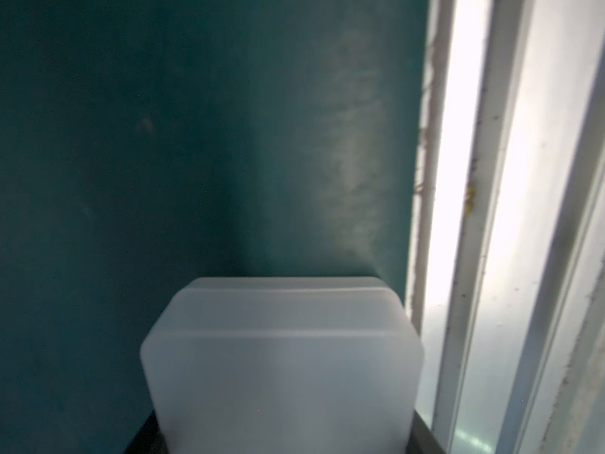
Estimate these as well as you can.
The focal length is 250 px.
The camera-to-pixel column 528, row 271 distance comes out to 8.6 cm.
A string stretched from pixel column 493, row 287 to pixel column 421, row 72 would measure 6.8 cm.
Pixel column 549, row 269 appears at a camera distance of 8.7 cm.
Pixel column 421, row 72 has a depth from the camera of 7.0 cm.
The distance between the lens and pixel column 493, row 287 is 8.7 cm.
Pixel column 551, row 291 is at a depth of 8.9 cm.
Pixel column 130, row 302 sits 8.2 cm from the camera.
